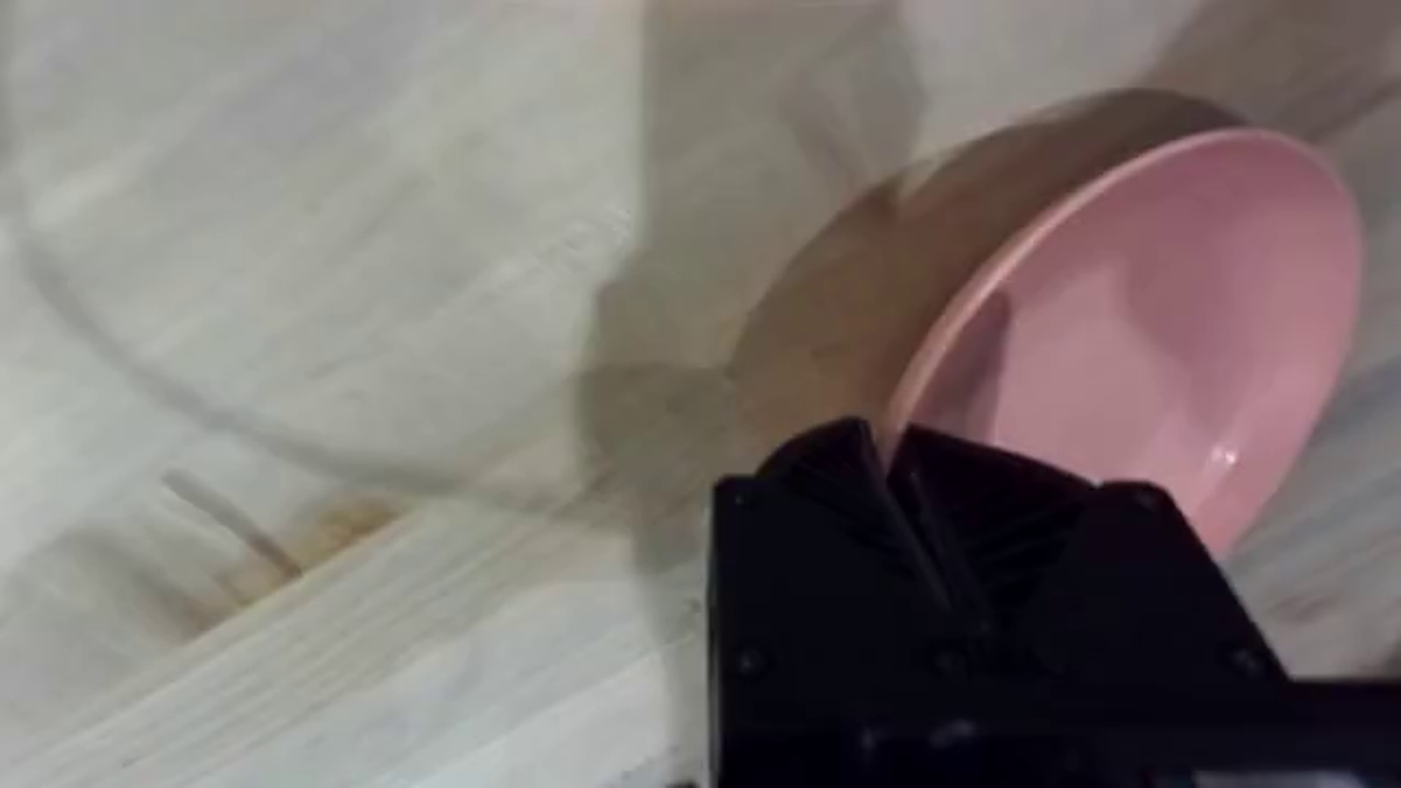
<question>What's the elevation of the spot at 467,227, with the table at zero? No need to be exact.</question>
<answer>The spot at 467,227 is 0 mm above the table.</answer>
